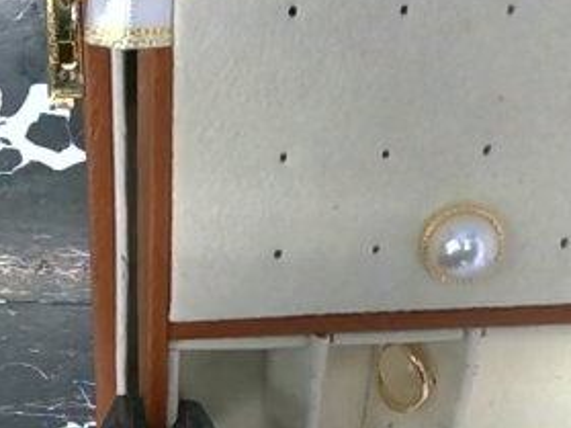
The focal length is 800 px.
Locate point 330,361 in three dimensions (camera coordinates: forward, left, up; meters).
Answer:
(0.145, -0.008, -0.027)

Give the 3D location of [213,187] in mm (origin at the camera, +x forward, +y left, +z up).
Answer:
(109, 10, 4)

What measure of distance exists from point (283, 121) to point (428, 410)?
2.36 inches

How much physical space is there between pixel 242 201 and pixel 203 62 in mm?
19

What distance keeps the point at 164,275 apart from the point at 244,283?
0.038ft

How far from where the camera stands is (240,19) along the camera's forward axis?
10.3cm

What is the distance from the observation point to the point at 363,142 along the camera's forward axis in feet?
0.37

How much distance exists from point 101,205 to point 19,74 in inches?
2.79

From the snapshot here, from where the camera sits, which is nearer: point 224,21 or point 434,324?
point 224,21

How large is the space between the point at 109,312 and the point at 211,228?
37 millimetres

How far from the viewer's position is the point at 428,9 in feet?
0.36

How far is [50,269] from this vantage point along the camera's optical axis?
0.679 ft

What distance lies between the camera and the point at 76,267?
208 mm

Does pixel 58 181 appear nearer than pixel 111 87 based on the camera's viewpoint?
No

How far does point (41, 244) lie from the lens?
8.00 inches

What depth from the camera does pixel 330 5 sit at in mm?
106

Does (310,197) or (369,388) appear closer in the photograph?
(310,197)

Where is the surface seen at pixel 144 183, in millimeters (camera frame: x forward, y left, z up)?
(111, 20, 4)

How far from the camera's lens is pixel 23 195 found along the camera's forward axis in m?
0.20

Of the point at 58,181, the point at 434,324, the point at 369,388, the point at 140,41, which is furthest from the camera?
the point at 58,181

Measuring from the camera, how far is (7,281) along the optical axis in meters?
0.21

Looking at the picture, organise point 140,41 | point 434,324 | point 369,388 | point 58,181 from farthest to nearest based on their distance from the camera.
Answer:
point 58,181, point 369,388, point 434,324, point 140,41

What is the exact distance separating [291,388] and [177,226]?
0.04 metres
